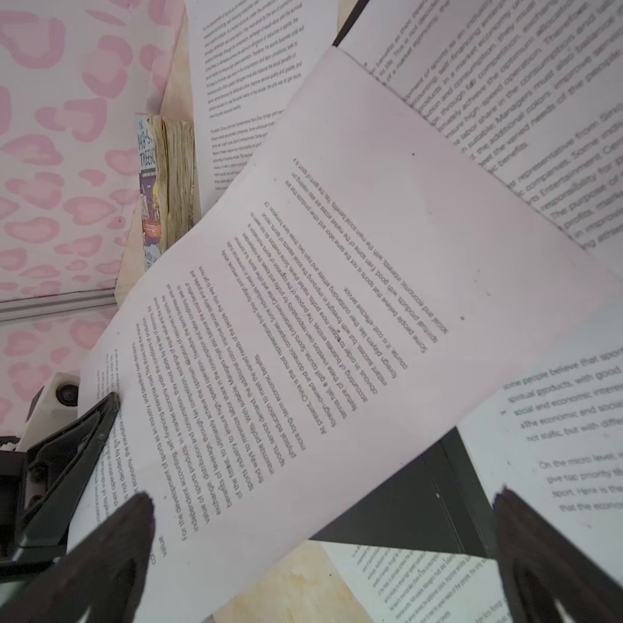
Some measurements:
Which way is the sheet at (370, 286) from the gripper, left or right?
Right.
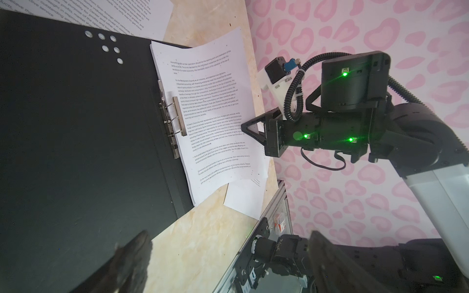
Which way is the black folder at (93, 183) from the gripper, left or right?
Left.
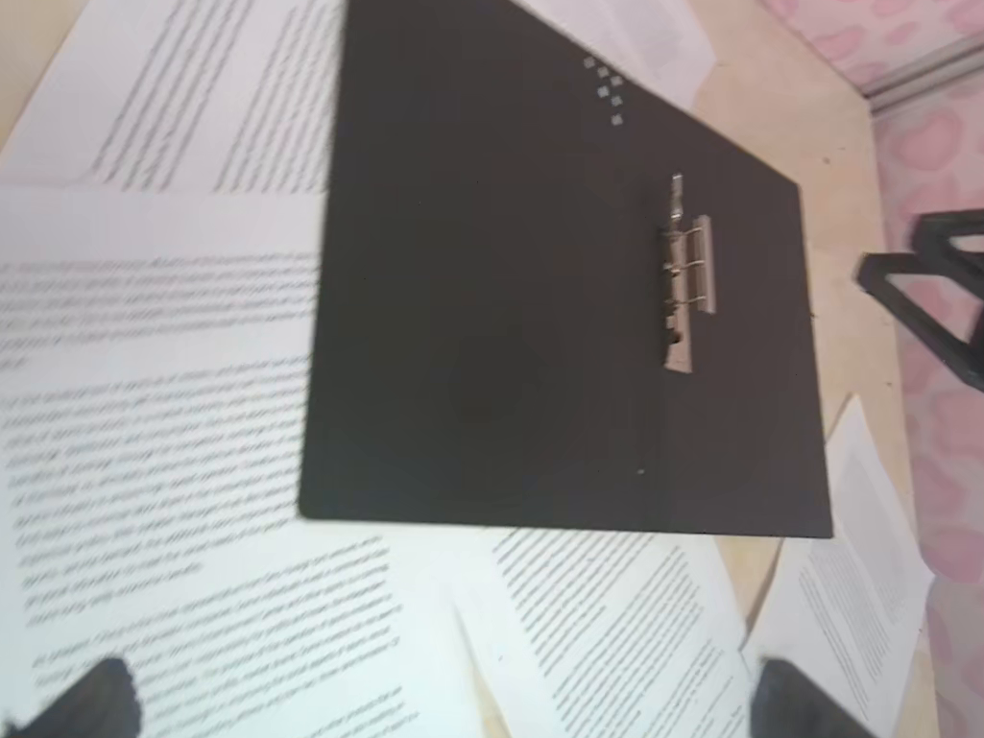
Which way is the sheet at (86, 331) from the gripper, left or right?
Left.
